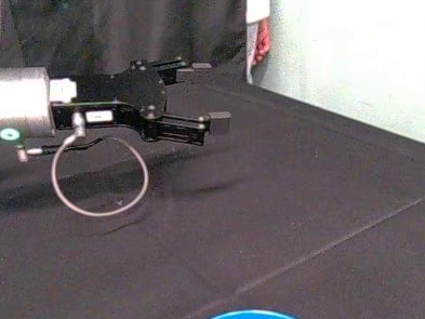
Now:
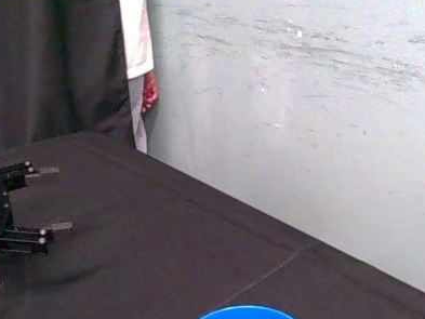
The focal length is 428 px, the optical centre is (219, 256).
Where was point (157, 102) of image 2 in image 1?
[267, 54]
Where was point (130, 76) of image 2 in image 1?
[248, 20]
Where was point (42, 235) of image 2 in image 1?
[201, 121]
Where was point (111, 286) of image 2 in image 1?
[257, 196]
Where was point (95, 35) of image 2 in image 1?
out of view
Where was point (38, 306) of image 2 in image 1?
[182, 210]
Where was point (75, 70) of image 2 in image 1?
[197, 10]
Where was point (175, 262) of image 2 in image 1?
[323, 178]
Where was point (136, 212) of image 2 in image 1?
[270, 136]
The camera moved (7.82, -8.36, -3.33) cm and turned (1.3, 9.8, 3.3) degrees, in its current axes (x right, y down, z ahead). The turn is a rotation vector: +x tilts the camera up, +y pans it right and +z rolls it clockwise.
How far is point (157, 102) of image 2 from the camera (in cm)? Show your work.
In image 1: (267, 54)
Lens distortion: small
Corrected for the turn = (267, 54) rotated by (-1.3, -9.8, -3.3) degrees = (182, 66)
Shift in y = 66 - 102 = -36 px
Pixels from centre = 66 - 256 = -190 px
Depth = (focal length * move down - pixels from centre * move ahead) / shift = (428 * (-8.36) - (-190) * (-3.33)) / (-36) = (-3578.08 - 632.7) / (-36) = -4210.78 / (-36) = 117.0 cm
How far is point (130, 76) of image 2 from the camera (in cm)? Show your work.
In image 1: (248, 20)
Lens distortion: small
Corrected for the turn = (248, 20) rotated by (-1.3, -9.8, -3.3) degrees = (161, 32)
Shift in y = 32 - 76 = -44 px
Pixels from centre = 32 - 256 = -224 px
Depth = (focal length * move down - pixels from centre * move ahead) / shift = (428 * (-8.36) - (-224) * (-3.33)) / (-44) = (-3578.08 - 745.92) / (-44) = -4324 / (-44) = 98.3 cm
